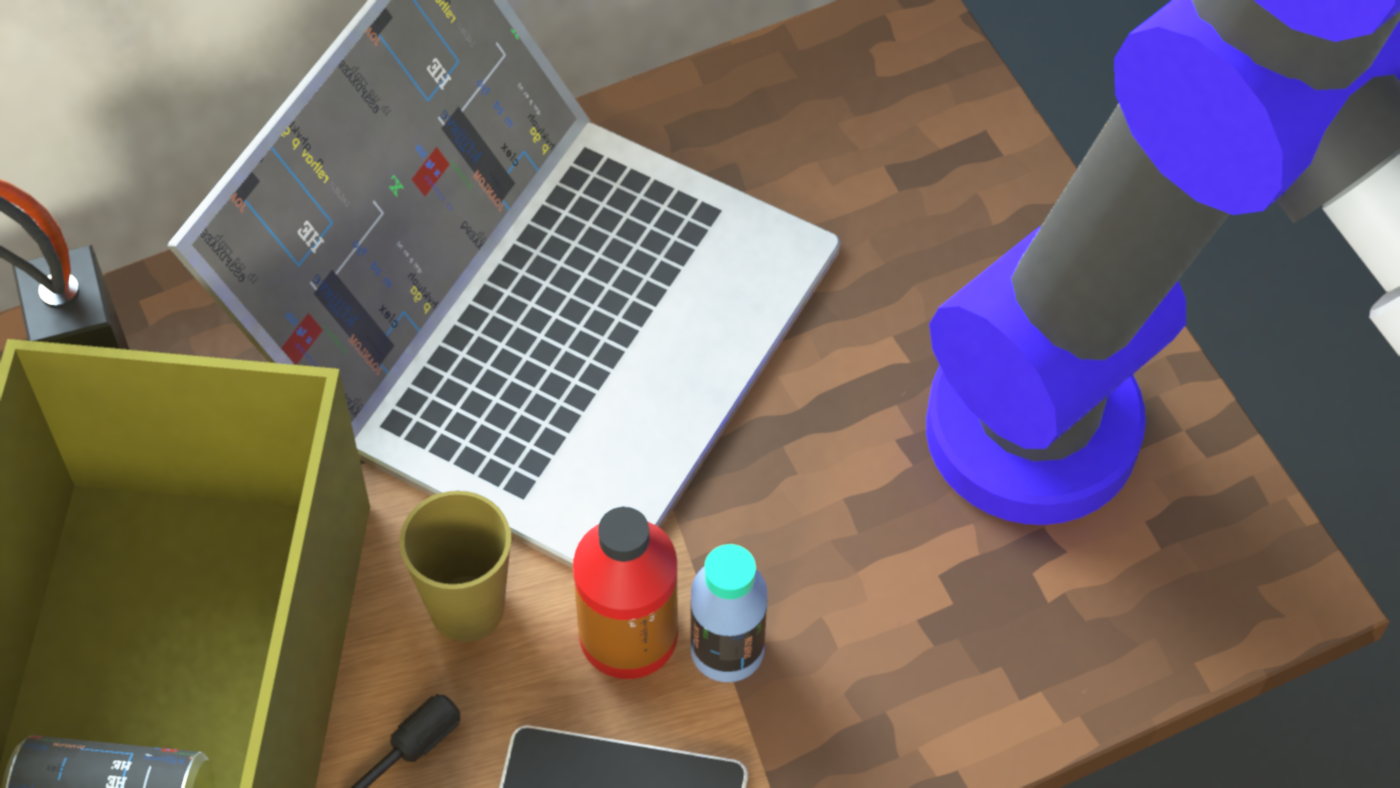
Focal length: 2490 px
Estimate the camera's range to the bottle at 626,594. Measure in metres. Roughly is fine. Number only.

1.5

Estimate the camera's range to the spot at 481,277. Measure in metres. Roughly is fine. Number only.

1.7

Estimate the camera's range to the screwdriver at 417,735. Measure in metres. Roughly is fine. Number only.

1.5

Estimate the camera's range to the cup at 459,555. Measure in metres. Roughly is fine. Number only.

1.6

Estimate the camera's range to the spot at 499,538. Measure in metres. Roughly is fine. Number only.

1.5

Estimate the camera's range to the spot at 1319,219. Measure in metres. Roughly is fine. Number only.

2.7

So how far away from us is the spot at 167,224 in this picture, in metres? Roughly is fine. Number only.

1.9

